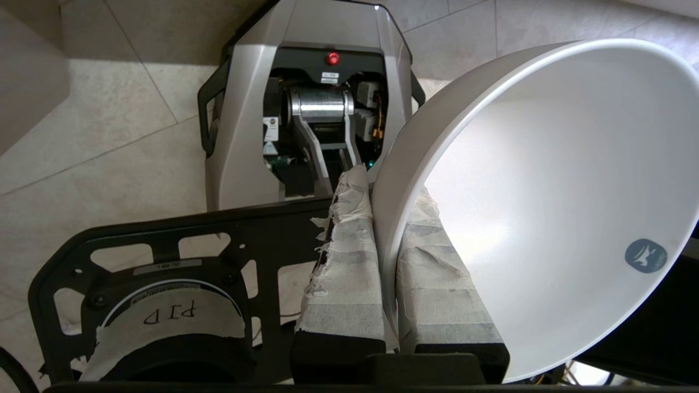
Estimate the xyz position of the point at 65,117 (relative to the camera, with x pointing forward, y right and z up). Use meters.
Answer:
(0.845, -0.687, 0.200)

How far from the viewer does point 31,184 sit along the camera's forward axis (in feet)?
2.89

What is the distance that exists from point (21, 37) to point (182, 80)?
14.26 inches

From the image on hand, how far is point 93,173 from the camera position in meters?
0.92

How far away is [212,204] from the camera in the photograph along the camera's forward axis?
0.86 metres

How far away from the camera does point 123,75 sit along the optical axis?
0.85 meters

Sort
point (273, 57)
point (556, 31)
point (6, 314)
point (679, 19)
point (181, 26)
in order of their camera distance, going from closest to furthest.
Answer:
point (273, 57) < point (181, 26) < point (6, 314) < point (556, 31) < point (679, 19)

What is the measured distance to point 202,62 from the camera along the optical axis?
910 mm

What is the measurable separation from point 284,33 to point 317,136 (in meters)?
0.27

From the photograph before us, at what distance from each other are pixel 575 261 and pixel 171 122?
1.01 meters

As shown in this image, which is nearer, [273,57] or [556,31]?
[273,57]

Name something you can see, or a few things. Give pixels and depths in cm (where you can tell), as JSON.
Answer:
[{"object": "white bowl", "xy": [545, 207]}, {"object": "floor", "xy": [109, 164], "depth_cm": 92.7}]

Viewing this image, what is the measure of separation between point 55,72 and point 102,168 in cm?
27.6

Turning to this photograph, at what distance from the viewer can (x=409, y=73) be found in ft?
2.96

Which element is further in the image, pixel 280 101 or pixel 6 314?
pixel 6 314

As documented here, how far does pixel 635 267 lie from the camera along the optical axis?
0.13 m

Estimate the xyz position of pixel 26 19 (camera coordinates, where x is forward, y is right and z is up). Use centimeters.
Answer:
(58.7, -53.9, 30.1)

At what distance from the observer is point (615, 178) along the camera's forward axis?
0.13m
